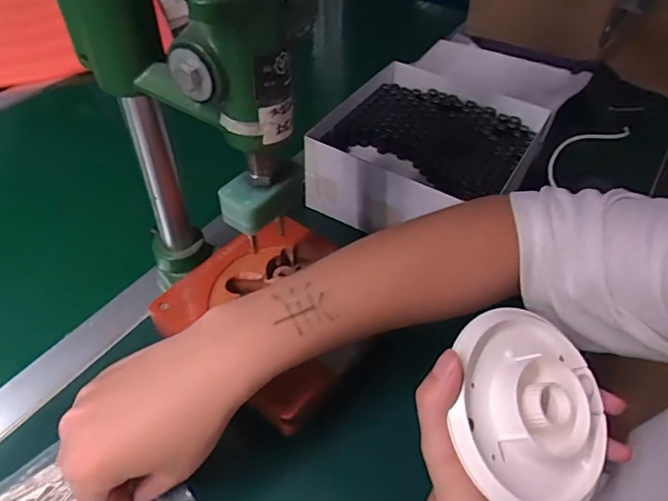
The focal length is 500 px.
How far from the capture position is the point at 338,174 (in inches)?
20.26

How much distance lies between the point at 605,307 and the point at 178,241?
13.50 inches

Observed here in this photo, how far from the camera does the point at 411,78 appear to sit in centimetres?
63.8

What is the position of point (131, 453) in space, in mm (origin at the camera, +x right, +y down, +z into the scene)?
(-110, 110, 273)

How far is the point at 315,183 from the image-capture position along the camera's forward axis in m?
0.540

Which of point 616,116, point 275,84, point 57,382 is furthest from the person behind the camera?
point 616,116

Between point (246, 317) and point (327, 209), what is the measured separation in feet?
0.919

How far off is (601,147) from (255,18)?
0.558 metres

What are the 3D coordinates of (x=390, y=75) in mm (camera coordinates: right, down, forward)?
(72, -222, 640)

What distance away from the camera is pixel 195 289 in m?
0.414

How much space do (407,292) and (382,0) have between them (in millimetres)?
973

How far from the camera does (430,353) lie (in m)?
0.375

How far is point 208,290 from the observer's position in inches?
16.38

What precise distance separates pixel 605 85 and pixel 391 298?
0.619 m

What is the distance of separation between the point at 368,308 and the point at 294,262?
165 mm

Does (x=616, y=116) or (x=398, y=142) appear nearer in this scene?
(x=398, y=142)

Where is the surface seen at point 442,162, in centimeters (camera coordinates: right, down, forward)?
(11.7, -9.5, 54.4)

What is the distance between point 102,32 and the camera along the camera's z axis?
0.992 feet

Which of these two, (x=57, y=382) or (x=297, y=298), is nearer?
(x=297, y=298)

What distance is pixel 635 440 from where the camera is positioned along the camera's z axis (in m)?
0.417

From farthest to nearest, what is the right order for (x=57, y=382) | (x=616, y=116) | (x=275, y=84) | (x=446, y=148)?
(x=616, y=116), (x=446, y=148), (x=57, y=382), (x=275, y=84)

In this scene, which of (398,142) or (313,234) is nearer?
(313,234)

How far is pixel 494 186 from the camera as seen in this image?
50.4 cm
